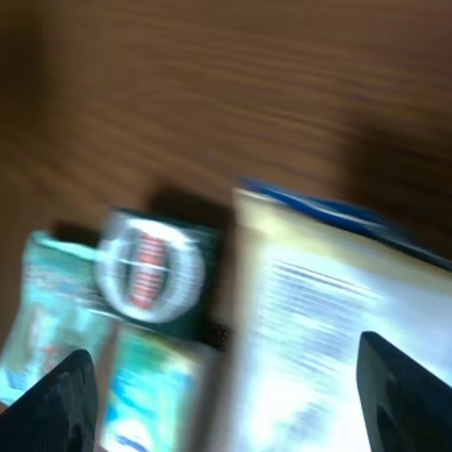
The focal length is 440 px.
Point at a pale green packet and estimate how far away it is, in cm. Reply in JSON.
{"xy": [57, 327], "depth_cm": 26.9}
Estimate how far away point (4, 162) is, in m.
0.35
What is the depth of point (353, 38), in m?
0.22
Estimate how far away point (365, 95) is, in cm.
21.9
